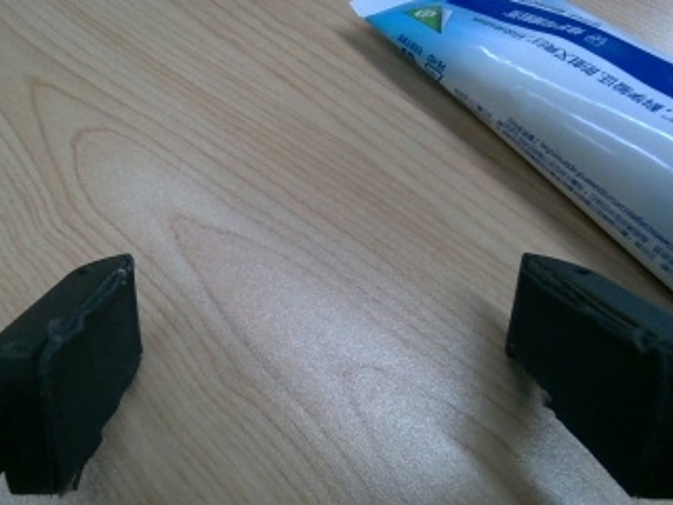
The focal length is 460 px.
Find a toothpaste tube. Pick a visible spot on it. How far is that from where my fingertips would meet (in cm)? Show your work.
Where the fingertips would meet: pixel (319, 278), depth ≈ 11.2 cm
Toothpaste tube: pixel (610, 116), depth ≈ 10.1 cm
Ahead = object depth − fingertip depth = 10.1 − 11.2 = -1.1 cm
Right of the fingertips ≈ 6.4 cm
Down from the fingertips ≈ -3.7 cm
Total distance = √(ahead² + right² + down²) = √((-1.1)² + 6.4² + (-3.7)²) = 7.5 cm
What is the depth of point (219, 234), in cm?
11.6
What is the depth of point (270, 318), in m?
0.105
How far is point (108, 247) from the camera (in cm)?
11.5
